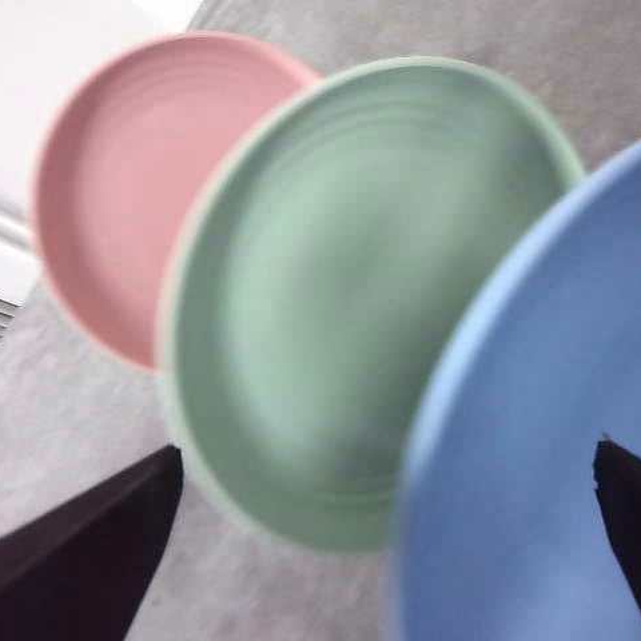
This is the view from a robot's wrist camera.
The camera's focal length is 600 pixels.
How distant is the blue plate at [630, 389] from the gripper fingertips? (in centimeters) No need to be exact.
8 cm.
